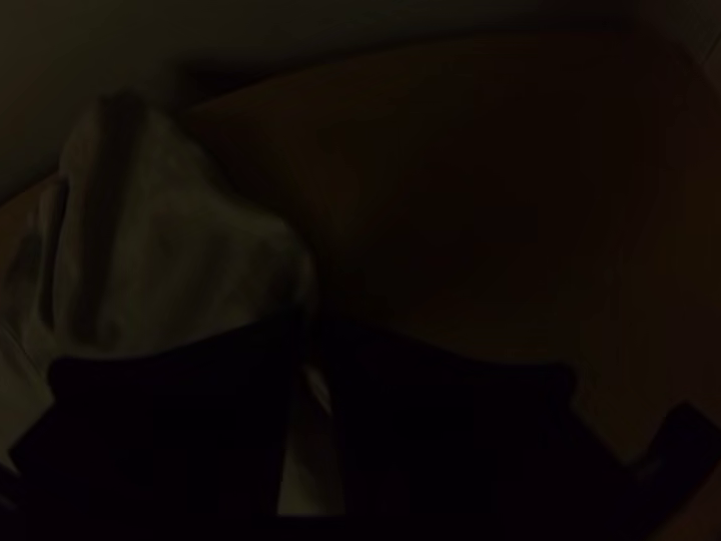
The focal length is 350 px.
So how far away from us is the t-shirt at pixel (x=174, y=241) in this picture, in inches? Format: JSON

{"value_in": 4.2}

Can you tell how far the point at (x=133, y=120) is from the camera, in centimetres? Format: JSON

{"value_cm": 11.7}

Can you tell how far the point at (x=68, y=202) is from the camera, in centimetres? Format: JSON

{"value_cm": 10.4}

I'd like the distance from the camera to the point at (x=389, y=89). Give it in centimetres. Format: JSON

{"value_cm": 13.4}

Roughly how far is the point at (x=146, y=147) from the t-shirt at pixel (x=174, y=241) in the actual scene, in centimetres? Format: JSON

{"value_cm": 4.5}

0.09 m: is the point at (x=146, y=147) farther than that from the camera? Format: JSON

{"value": true}

